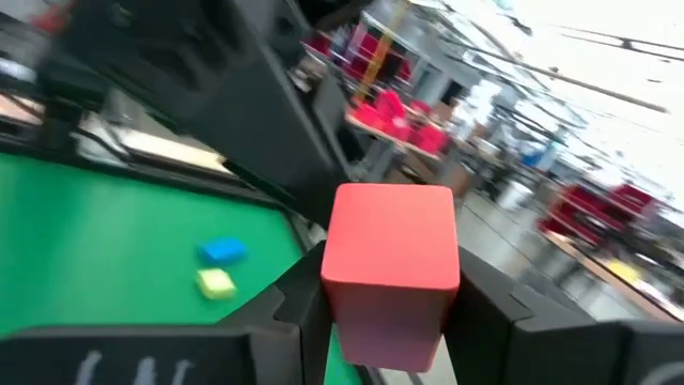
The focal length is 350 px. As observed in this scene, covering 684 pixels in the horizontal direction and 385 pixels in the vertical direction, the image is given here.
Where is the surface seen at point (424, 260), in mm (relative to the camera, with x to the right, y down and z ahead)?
(19, 16, 82)

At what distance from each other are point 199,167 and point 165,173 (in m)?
0.075

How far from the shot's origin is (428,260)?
0.267 ft

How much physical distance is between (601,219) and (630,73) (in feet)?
8.831

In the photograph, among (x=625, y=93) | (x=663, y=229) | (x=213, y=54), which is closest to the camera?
(x=213, y=54)

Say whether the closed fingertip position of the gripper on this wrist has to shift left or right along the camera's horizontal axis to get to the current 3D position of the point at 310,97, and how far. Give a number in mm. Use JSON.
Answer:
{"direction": "left", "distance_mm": 24}

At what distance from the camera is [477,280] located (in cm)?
7.4

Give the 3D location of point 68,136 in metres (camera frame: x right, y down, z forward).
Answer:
(-0.380, -0.079, 0.469)

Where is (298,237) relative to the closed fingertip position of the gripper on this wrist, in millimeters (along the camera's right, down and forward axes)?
(-89, 58, 486)

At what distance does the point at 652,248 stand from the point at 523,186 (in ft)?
8.170

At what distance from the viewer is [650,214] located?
2434mm

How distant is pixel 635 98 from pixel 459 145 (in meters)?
2.486

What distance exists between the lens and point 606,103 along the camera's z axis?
4.157m

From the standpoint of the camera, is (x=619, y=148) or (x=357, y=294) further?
(x=619, y=148)

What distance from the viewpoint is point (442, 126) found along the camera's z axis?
328.5 centimetres

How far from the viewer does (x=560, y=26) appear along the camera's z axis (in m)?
4.321

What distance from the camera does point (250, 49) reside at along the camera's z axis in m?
0.094

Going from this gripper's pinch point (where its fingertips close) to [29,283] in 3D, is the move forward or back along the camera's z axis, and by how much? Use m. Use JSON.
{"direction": "forward", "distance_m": 0.205}

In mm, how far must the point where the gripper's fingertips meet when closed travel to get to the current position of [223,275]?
359

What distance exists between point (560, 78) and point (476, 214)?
2081mm

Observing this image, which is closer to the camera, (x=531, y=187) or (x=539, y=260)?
(x=539, y=260)

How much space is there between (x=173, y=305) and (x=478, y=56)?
5.251 metres

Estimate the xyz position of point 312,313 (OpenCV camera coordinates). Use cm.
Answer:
(-0.6, 2.4, 6.8)

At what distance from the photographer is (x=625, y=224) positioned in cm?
238.3

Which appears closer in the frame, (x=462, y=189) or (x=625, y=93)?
(x=462, y=189)

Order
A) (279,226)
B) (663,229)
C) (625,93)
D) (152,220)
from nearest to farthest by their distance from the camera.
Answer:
(152,220)
(279,226)
(663,229)
(625,93)

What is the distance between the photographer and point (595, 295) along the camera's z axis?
3.239 meters
